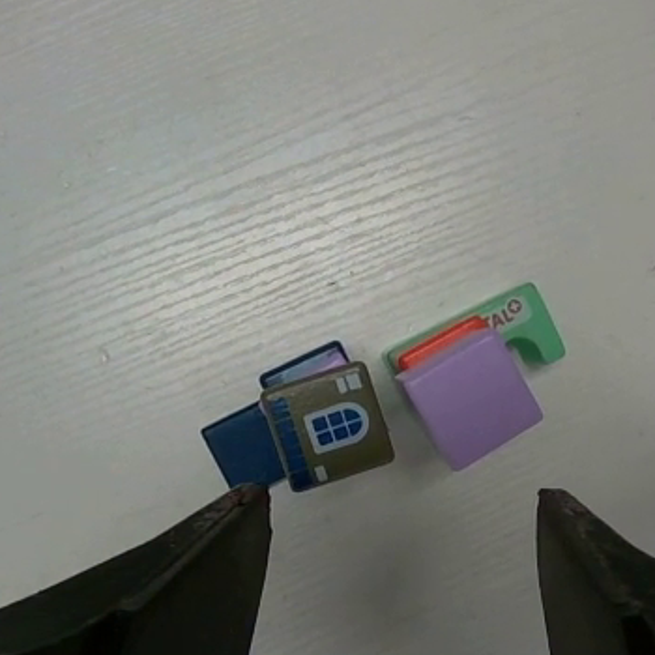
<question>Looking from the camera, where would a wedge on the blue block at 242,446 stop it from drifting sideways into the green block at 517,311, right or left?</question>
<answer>Right</answer>
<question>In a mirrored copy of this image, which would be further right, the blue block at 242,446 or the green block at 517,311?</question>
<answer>The blue block</answer>
